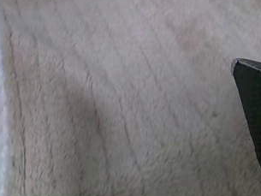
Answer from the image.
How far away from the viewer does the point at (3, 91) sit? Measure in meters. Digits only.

0.155

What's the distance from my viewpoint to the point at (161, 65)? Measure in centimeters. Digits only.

17.0

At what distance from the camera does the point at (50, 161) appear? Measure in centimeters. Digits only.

13.8

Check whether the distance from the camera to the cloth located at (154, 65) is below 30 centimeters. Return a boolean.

True

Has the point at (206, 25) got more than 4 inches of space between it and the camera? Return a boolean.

True

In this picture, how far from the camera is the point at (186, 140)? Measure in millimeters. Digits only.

145

